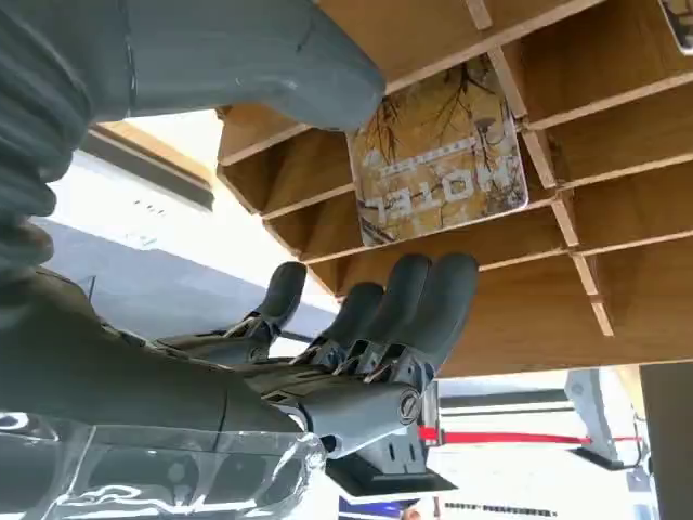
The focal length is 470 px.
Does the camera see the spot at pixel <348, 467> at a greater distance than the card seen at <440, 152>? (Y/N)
Y.
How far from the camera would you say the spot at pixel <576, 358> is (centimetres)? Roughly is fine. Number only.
19
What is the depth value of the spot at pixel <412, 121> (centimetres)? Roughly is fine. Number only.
14
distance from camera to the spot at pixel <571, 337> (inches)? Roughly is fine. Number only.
7
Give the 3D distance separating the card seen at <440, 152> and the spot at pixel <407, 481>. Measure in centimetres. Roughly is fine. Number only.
139
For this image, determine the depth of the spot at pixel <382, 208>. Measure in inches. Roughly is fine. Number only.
6
